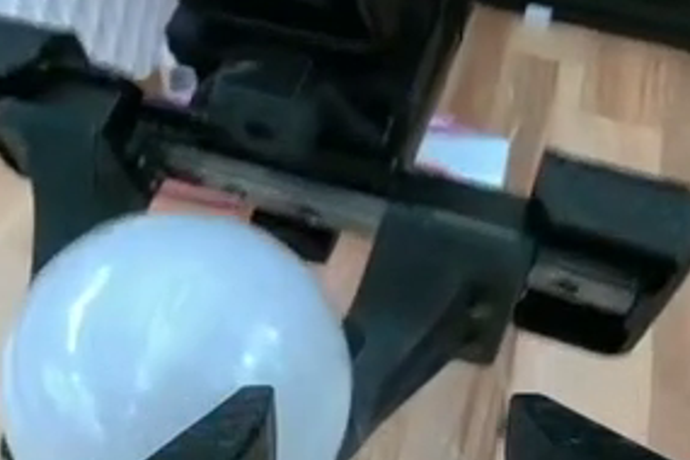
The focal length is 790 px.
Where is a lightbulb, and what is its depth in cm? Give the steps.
Position in the image: (173, 371)
Edges: (3, 369), (352, 372)
Span in the image = sqrt((352 - 3)^2 + (372 - 369)^2) = 349 px
Physical span ≈ 6.5 cm
Depth = focal length * physical span / span in the image = 790 * 6.5 / 349 = 14.7 cm
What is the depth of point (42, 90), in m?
0.187
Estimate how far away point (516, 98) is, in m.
0.414
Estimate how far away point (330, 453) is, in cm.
15.2
